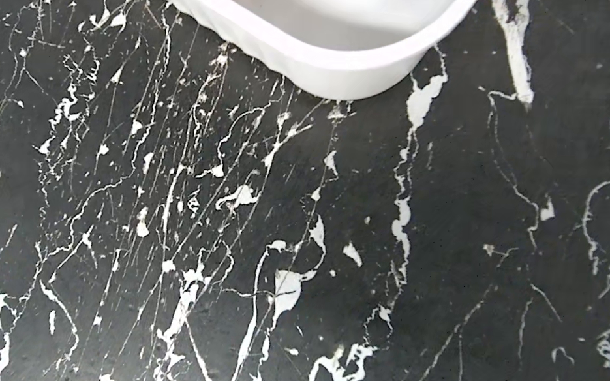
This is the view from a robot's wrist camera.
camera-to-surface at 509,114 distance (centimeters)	22.5
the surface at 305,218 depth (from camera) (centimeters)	22.0
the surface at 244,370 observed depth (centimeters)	20.8
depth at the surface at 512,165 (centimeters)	22.0
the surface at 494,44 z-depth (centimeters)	23.1
